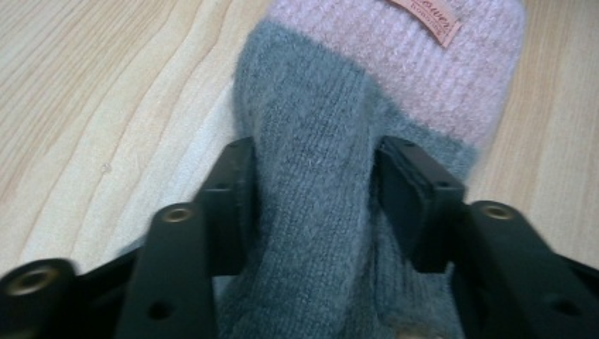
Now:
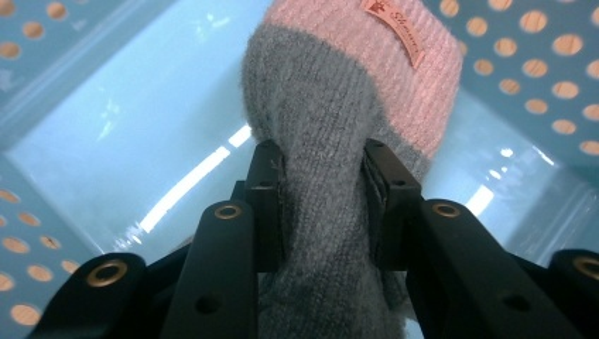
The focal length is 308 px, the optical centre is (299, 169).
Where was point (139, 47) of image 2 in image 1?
out of view
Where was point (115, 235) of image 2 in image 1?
out of view
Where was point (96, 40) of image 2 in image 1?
out of view
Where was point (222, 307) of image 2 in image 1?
on the gripper
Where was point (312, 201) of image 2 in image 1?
moved
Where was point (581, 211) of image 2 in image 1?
out of view
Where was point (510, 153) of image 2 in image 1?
out of view
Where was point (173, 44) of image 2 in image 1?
out of view
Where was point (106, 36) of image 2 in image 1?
out of view
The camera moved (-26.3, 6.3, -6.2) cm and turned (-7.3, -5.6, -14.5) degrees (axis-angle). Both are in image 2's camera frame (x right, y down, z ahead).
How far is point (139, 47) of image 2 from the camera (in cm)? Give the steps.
In image 1: out of view, so can't triangulate
Depth: about 18.0 cm
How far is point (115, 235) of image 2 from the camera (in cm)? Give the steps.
In image 1: out of view, so can't triangulate
Depth: about 15.7 cm
